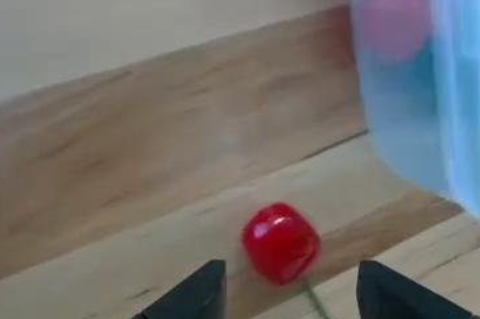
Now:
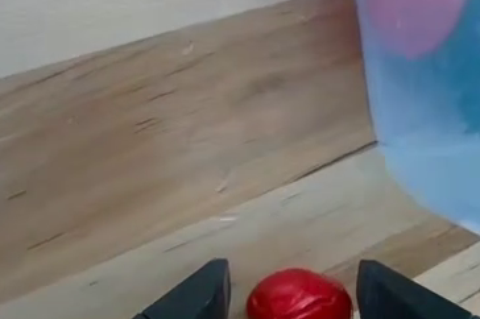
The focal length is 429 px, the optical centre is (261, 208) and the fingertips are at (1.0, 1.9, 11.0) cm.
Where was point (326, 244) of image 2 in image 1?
[326, 212]
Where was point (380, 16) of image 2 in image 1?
[369, 31]
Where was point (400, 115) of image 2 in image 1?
[385, 109]
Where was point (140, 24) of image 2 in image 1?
[185, 36]
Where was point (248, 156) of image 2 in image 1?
[265, 140]
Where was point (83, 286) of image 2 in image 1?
[138, 238]
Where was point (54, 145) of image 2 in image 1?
[120, 128]
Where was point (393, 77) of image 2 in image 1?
[380, 79]
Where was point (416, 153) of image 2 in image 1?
[398, 139]
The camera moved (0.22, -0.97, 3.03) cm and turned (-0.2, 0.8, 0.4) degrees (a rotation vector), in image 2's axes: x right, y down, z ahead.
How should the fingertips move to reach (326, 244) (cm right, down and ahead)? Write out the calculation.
Match in image 1: (326, 212)
Lens distortion: small
With the camera's turn undone = (326, 212) rotated by (0.2, -0.8, -0.4) degrees = (320, 210)
Shift in y = 210 - 244 = -34 px
Pixels from centre = 210 - 208 = 2 px
Depth = (focal length × move down - pixels from centre × move ahead) / shift = (429 × (-0.97) - 2 × 3.03) / (-34) = (-416.13 - 6.06) / (-34) = -422.19 / (-34) = 12.4 cm
Right of the camera = (x - centre x) × depth / focal length = (326 - 261) × 12.4 / 429 = 1.9 cm
Down from the camera = (y - centre y) × depth / focal length = (244 - 208) × 12.4 / 429 = 1.0 cm
From the fingertips = (right, down, depth) - fingertips = (1.9, 1.0, 12.4) - (1.0, 1.9, 11.0) = (0.9, -0.9, 1.4) cm
Between the fingers? no
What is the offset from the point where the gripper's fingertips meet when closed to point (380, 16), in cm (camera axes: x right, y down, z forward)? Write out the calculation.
Match in image 1: (369, 31)
Lens distortion: small
With the camera's turn undone = (369, 31) rotated by (0.2, -0.8, -0.4) degrees = (362, 29)
Shift in x = 362 - 380 = -18 px
Pixels from centre = 362 - 261 = 101 px
Depth = (focal length × move right - pixels from centre × move ahead) / shift = (429 × 0.22 - 101 × 3.03) / (-18) = (94.38 - 306.03) / (-18) = -211.65 / (-18) = 11.8 cm
Right of the camera = (x - centre x) × depth / focal length = (380 - 261) × 11.8 / 429 = 3.3 cm
Down from the camera = (y - centre y) × depth / focal length = (16 - 208) × 11.8 / 429 = -5.3 cm
From the fingertips = (right, down, depth) - fingertips = (3.3, -5.3, 11.8) - (1.0, 1.9, 11.0) = (2.3, -7.2, 0.8) cm
Between the fingers? no
